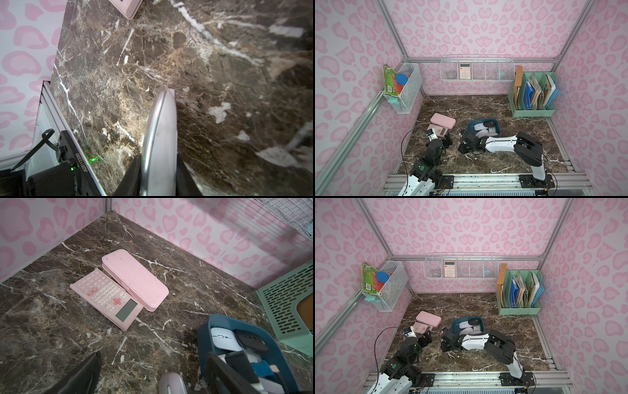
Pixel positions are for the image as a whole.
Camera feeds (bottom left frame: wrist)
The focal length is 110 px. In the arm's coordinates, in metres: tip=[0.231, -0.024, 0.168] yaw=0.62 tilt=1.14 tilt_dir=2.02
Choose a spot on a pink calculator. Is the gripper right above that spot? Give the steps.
Pink calculator: pixel (104, 295)
Going straight down, the gripper lands at: (125, 371)
Gap right in the image ≈ -0.073 m
Gap up in the image ≈ 0.142 m
Image right, in the arm's axes = (cos(yaw), sin(yaw)) = (cos(0.62), sin(0.62)) = (0.814, 0.581)
Image up, in the arm's axes = (-sin(yaw), cos(yaw)) = (-0.581, 0.814)
Move = gap right × image right + gap up × image up = -0.073 × (0.814, 0.581) + 0.142 × (-0.581, 0.814) = (-0.142, 0.073) m
Target = tip + move = (0.231, -0.024) + (-0.142, 0.073) = (0.089, 0.049) m
Length of the move = √((-0.142)² + 0.073²) = 0.160 m
Lined up (within 0.02 m)? 0.160 ≥ 0.02, so no
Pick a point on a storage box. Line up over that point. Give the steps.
Storage box: pixel (203, 335)
Going straight down, the gripper lands at: (125, 371)
Gap right in the image ≈ 0.176 m
Gap up in the image ≈ 0.072 m
Image right, in the arm's axes = (cos(yaw), sin(yaw)) = (cos(0.62), sin(0.62)) = (0.814, 0.581)
Image up, in the arm's axes = (-sin(yaw), cos(yaw)) = (-0.581, 0.814)
Move = gap right × image right + gap up × image up = 0.176 × (0.814, 0.581) + 0.072 × (-0.581, 0.814) = (0.101, 0.161) m
Target = tip + move = (0.231, -0.024) + (0.101, 0.161) = (0.332, 0.137) m
Length of the move = √(0.101² + 0.161²) = 0.190 m
Lined up before the move (within 0.02 m)? 0.190 ≥ 0.02, so no
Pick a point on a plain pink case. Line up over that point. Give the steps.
Plain pink case: pixel (135, 277)
Going straight down, the gripper lands at: (125, 371)
Gap right in the image ≈ -0.008 m, ignoring height (the point only appears right of the landing spot because of the viewpoint)
Gap up in the image ≈ 0.204 m
Image right, in the arm's axes = (cos(yaw), sin(yaw)) = (cos(0.62), sin(0.62)) = (0.814, 0.581)
Image up, in the arm's axes = (-sin(yaw), cos(yaw)) = (-0.581, 0.814)
Move = gap right × image right + gap up × image up = -0.008 × (0.814, 0.581) + 0.204 × (-0.581, 0.814) = (-0.125, 0.161) m
Target = tip + move = (0.231, -0.024) + (-0.125, 0.161) = (0.106, 0.137) m
Length of the move = √((-0.125)² + 0.161²) = 0.204 m
Lined up before the move (within 0.02 m)? 0.204 ≥ 0.02, so no
